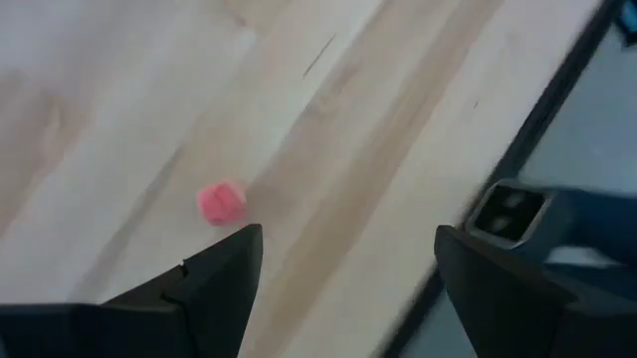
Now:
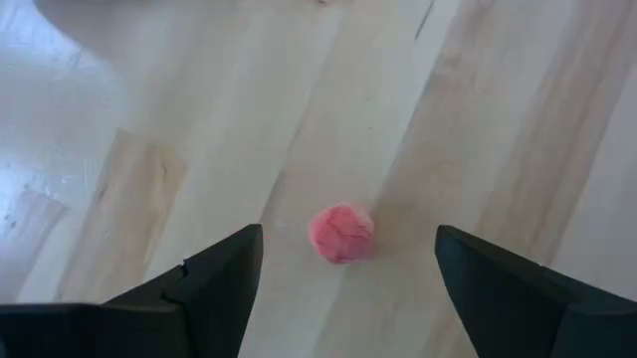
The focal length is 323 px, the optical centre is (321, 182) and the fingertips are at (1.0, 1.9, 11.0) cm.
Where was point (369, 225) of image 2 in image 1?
[243, 198]
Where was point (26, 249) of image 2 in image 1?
out of view
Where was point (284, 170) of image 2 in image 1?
[183, 148]
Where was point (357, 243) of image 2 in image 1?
[233, 210]
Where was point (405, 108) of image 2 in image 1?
[286, 123]
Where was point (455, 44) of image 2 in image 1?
[327, 89]
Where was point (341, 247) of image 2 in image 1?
[221, 213]
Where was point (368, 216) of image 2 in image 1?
[244, 192]
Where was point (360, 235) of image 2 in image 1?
[235, 205]
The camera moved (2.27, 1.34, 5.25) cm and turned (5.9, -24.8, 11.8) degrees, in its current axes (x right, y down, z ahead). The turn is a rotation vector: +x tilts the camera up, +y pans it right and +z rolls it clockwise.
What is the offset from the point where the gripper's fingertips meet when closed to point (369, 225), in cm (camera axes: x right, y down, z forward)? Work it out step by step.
Same point in image 1: (243, 198)
Lens distortion: small
Without the rotation = (243, 198) rotated by (-5.9, 24.8, -11.8) degrees = (393, 233)
Parallax in x = 393 − 369 = 24 px
Pixels from centre = 393 − 321 = 72 px
Depth = (focal length × move right − pixels from centre × move ahead) ÷ parallax = (323 × 2.27 − 72 × 5.25) ÷ 24 = (733.21 − 378) ÷ 24 = 355.21 ÷ 24 = 14.8 cm
Right of the camera = (x − centre x) × depth ÷ focal length = (369 − 321) × 14.8 ÷ 323 = 2.2 cm
Down from the camera = (y − centre y) × depth ÷ focal length = (225 − 182) × 14.8 ÷ 323 = 2.0 cm
From the fingertips = (right, down, depth) − fingertips = (2.2, 2.0, 14.8) − (1.0, 1.9, 11.0) = (1.2, 0.1, 3.8) cm
Would closing now pinch that exact spot? no
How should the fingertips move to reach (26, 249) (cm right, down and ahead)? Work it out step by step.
Same point in image 1: out of view, so can't triangulate
Depth ≈ 16.8 cm
Right of the camera ≈ -15.5 cm
Down from the camera ≈ 3.5 cm
From the fingertips = (right, down, depth) − fingertips = (-15.5, 3.5, 16.8) − (1.0, 1.9, 11.0) = (-16.5, 1.6, 5.8) cm
Would closing now pinch that exact spot? no
